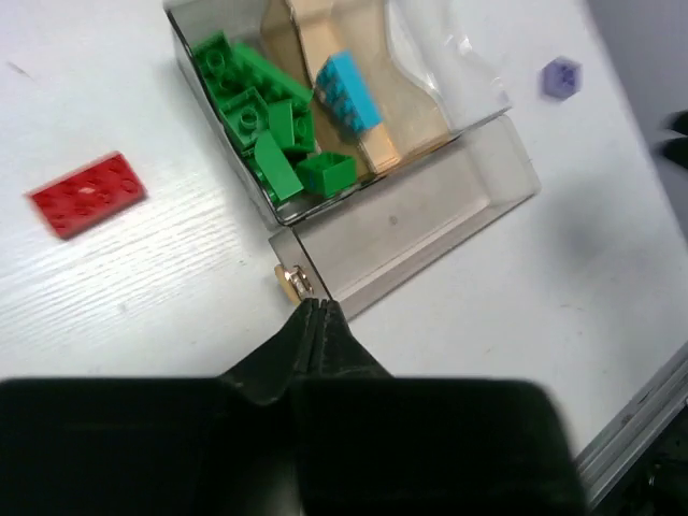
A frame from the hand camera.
**Would shifting the green brick located at [328, 172] to the right, in the camera's view, reduce its clearance from the small red square brick located at [94, 192]?**
no

**Which half of the photo should I crop off to remove the small red square brick located at [94, 192], right or left?**
left

